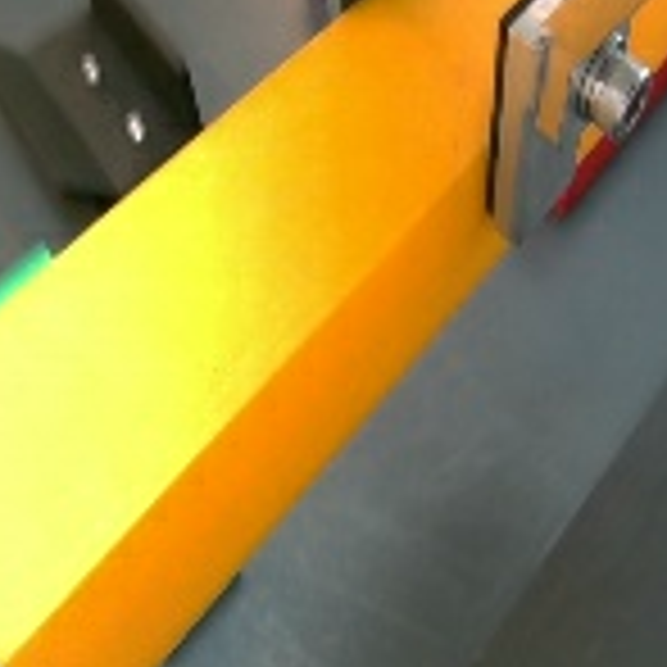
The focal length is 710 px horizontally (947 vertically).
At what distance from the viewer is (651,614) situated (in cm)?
26.2

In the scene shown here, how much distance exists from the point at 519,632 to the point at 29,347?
240 mm

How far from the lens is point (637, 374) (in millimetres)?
360

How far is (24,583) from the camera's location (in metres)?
0.107

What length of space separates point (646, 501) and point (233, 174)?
241 mm

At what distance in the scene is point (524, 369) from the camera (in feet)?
1.200

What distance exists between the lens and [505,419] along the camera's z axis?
1.171 ft

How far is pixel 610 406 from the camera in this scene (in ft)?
1.164

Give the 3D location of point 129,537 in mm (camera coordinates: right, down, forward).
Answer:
(-30, 23, 110)

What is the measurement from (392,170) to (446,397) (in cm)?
23.8

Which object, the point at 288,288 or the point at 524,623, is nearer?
the point at 288,288

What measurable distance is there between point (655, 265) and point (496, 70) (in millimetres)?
299

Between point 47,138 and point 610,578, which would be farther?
point 47,138

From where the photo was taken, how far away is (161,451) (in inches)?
4.47

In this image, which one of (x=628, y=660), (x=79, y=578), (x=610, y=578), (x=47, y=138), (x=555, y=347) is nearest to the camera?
(x=79, y=578)

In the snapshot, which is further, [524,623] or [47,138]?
[47,138]

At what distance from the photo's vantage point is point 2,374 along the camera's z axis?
0.120 m

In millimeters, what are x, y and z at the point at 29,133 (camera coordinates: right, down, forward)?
(-166, -83, 402)

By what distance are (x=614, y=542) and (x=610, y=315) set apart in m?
0.111

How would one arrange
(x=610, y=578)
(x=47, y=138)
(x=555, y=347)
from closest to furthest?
(x=610, y=578)
(x=555, y=347)
(x=47, y=138)

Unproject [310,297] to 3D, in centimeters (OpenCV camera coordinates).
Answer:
(-0.4, -0.5, 12.4)

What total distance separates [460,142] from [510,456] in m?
0.233

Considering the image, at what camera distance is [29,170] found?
441mm
